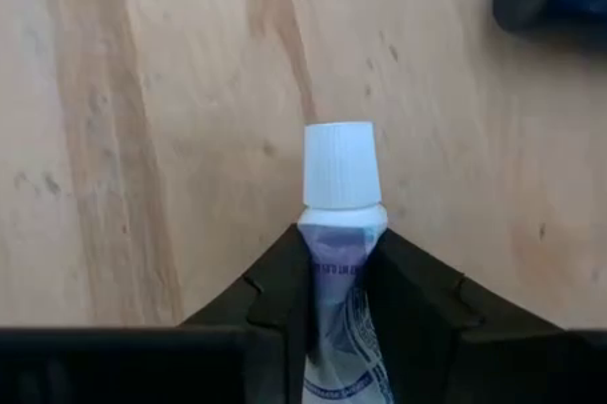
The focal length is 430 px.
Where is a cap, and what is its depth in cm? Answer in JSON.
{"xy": [339, 162], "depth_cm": 9.2}
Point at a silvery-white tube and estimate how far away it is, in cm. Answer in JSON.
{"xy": [342, 223], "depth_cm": 8.9}
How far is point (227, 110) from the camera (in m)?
0.116
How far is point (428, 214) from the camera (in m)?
0.115
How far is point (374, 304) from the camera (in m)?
0.094
